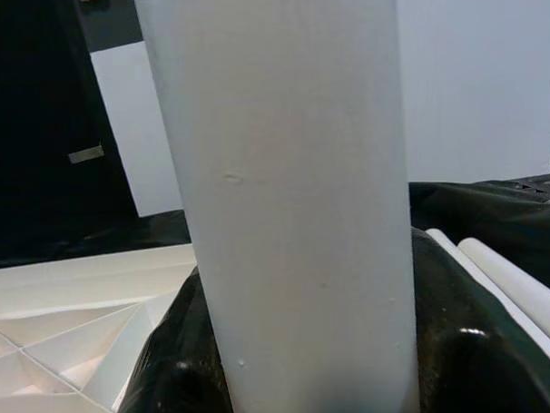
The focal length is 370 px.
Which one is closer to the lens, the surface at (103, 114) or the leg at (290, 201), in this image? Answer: The leg at (290, 201)
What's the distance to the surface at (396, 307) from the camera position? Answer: 56 mm
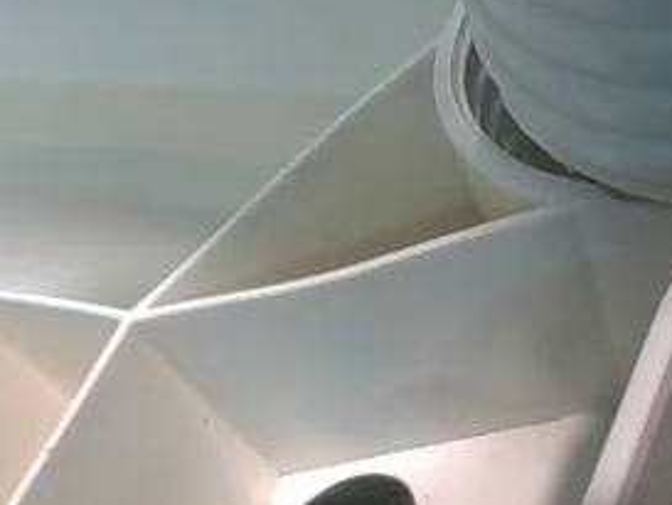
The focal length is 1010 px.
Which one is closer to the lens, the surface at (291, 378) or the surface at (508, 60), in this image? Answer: The surface at (508, 60)
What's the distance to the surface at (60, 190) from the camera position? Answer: 223 mm
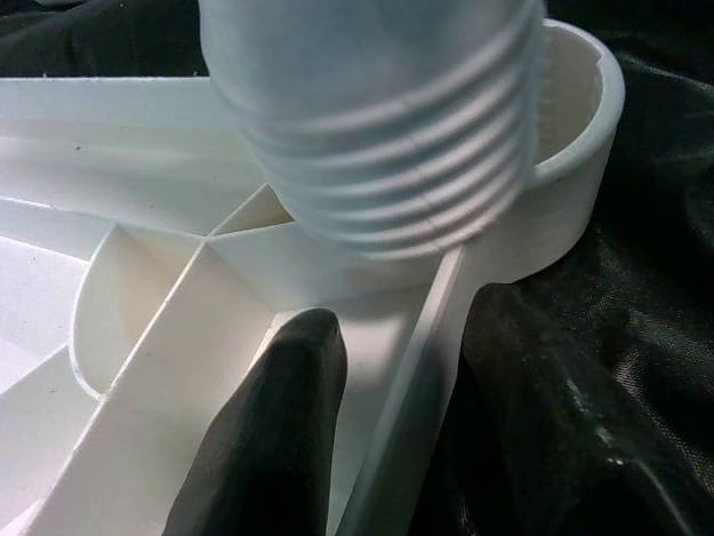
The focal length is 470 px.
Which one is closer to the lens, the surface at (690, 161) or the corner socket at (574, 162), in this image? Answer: The corner socket at (574, 162)
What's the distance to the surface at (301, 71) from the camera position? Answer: 64 mm
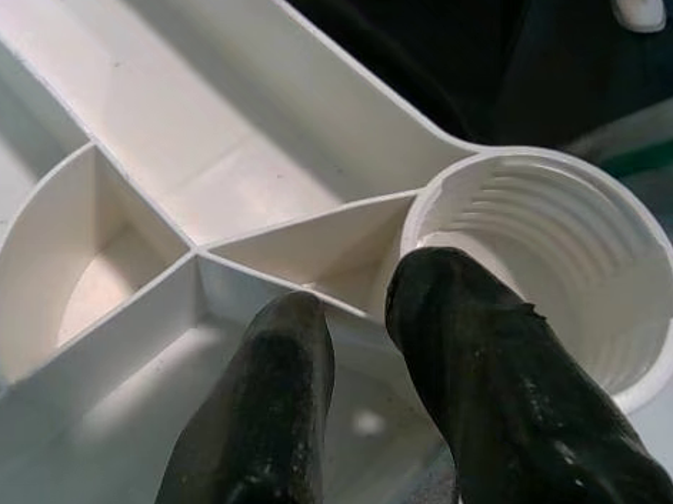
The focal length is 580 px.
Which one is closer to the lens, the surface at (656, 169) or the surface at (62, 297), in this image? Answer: The surface at (62, 297)
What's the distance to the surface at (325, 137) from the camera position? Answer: 150 mm
